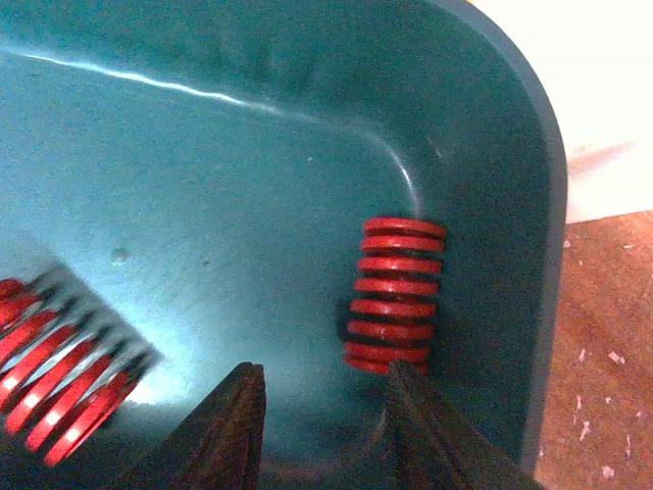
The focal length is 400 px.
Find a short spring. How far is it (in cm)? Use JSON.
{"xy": [397, 296], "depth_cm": 13.7}
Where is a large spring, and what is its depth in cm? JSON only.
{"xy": [56, 392], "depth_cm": 11.8}
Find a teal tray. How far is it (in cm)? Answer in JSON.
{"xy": [205, 184], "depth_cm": 14.6}
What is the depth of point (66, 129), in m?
0.139
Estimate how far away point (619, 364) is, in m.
0.177
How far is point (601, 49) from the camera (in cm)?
16.6
